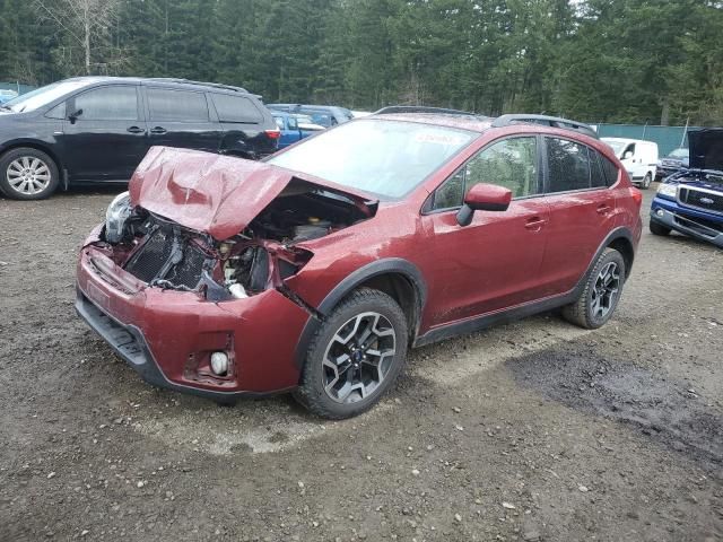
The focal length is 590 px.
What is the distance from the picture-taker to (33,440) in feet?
9.43

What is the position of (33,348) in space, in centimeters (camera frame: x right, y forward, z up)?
(-211, 379, -50)

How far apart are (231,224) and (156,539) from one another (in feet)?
4.65

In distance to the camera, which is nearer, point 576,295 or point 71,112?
point 576,295

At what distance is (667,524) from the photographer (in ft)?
8.96

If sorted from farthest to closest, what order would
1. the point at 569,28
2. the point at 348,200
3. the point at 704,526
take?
the point at 569,28 → the point at 348,200 → the point at 704,526

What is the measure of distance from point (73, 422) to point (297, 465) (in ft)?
3.93

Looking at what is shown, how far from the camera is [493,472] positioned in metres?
2.98

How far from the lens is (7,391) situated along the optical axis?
3.29 m

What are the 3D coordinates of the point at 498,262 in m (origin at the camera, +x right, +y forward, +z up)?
(0.91, 3.91, 0.06)

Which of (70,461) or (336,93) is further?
(336,93)

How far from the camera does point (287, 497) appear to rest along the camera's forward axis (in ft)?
8.68

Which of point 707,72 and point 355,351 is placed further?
point 707,72

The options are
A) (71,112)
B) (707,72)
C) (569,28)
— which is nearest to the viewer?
(71,112)

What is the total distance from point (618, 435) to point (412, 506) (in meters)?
1.50

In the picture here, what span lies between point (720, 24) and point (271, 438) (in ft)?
137

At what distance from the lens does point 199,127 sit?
9.19 metres

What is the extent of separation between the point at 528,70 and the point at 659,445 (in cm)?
4801

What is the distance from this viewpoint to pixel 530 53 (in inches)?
1822

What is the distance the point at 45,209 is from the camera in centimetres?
773

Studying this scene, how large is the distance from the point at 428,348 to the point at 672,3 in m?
41.9

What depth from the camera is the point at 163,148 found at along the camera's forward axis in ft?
12.7

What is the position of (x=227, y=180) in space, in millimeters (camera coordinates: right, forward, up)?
(-707, 3115, 481)
